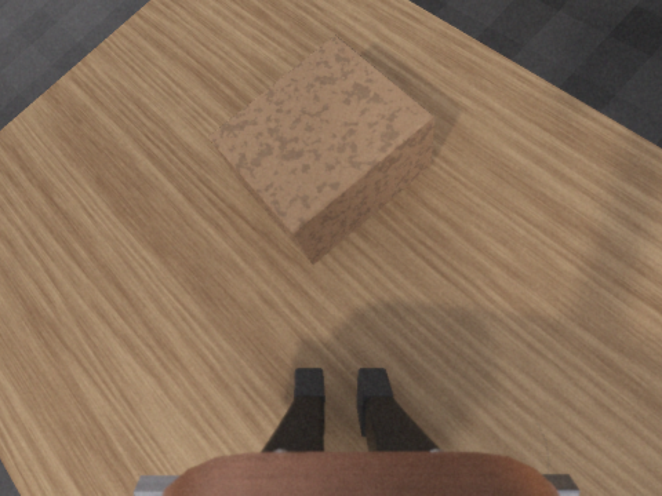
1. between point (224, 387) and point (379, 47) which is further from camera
Point (379, 47).
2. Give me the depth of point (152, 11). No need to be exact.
247 mm.
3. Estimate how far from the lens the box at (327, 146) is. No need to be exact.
163 mm.
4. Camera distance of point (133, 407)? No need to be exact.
179 mm.
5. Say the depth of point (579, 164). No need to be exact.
184 mm.
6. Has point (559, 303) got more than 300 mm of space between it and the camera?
No.
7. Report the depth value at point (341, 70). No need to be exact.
172 mm.
